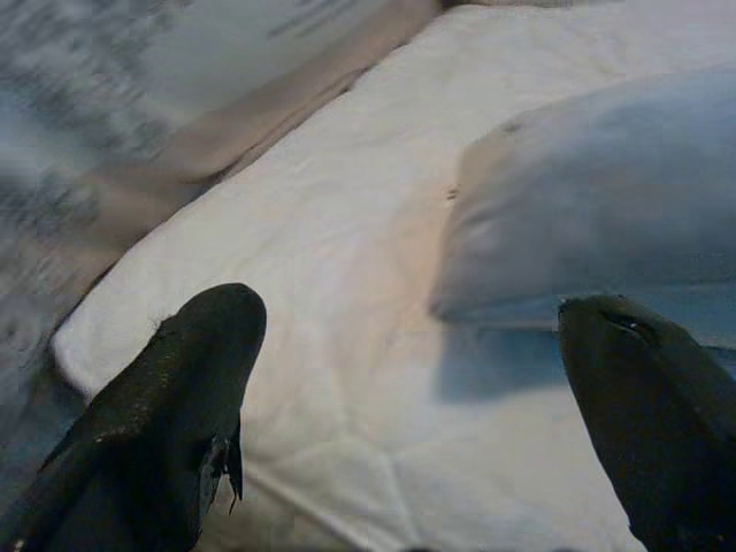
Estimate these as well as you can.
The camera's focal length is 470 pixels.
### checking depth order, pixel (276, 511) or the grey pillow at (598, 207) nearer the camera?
The grey pillow at (598, 207).

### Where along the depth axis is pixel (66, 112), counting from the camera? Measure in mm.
462 millimetres.

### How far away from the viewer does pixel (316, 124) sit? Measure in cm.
69.2 centimetres.

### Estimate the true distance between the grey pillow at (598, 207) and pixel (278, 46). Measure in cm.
59.9 centimetres.

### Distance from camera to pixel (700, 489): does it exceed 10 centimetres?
No.

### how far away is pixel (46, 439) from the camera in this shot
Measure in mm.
463 millimetres.

